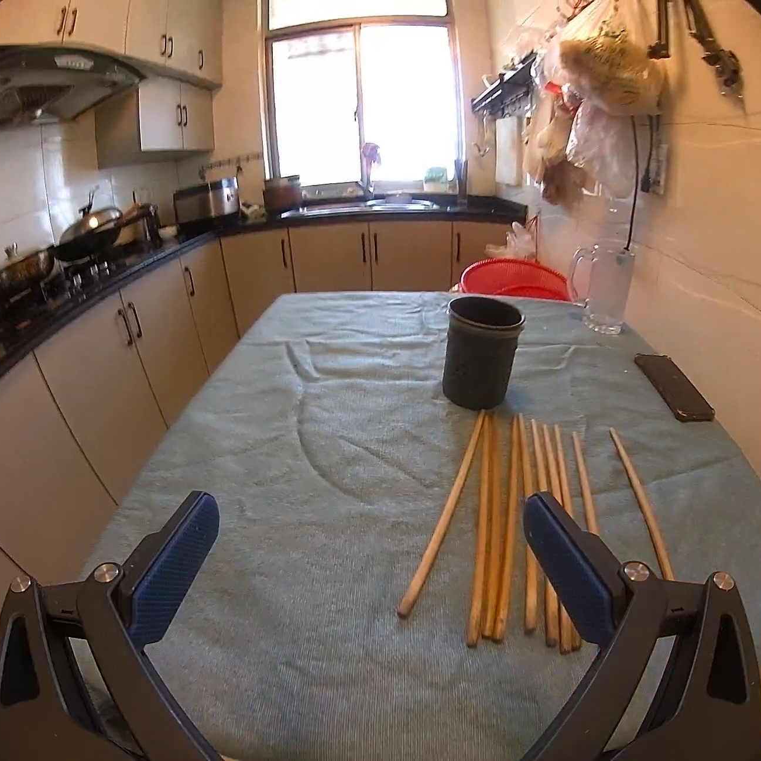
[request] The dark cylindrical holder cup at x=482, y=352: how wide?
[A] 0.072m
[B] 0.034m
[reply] A
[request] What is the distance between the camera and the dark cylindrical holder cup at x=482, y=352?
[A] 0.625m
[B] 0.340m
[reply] B
